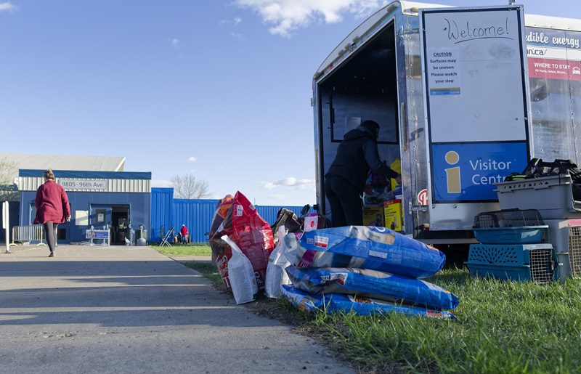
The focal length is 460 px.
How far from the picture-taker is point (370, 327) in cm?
251

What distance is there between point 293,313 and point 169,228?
26.6 m

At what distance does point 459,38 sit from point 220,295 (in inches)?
145

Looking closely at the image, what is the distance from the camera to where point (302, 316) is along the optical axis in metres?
3.08

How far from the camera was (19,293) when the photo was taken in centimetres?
445

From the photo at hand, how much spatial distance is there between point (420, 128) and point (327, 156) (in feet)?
8.42

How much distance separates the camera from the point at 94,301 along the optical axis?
401 cm

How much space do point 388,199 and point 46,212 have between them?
6.74m

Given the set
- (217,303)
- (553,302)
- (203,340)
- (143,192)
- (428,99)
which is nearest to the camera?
(203,340)

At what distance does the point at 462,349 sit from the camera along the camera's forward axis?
2.07 m

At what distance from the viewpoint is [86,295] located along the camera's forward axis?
4.33 meters

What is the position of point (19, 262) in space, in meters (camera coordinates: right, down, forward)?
(-4.75, 1.33, 8.02)

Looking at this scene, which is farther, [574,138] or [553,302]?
[574,138]

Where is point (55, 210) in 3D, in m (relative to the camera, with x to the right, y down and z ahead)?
(-4.71, 0.47, 9.16)

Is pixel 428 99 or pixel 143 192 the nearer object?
pixel 428 99

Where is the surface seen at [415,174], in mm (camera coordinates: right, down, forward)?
(1342, -133, 4922)

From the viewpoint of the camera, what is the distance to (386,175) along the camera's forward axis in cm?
576

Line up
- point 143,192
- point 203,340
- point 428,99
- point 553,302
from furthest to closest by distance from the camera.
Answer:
1. point 143,192
2. point 428,99
3. point 553,302
4. point 203,340

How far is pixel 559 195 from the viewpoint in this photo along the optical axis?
4.11 meters

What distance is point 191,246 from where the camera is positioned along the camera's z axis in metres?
19.7

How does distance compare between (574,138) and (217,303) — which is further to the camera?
(574,138)

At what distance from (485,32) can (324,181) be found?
2876 mm

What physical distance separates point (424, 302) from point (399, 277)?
225mm
